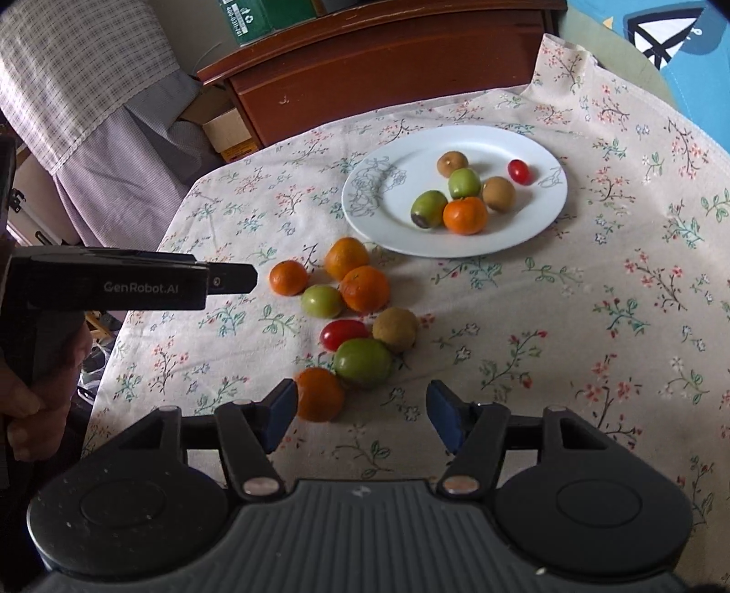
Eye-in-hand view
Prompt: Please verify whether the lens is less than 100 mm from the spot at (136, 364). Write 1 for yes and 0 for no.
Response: 0

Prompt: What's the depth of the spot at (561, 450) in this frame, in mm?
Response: Close to 62 mm.

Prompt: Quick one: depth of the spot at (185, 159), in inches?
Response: The depth is 22.1 in.

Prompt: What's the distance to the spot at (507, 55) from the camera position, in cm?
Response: It's roughly 32.5 cm from the lens.

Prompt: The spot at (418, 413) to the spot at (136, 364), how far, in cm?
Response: About 27.1 cm apart.

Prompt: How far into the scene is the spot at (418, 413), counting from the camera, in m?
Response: Close to 0.184 m.

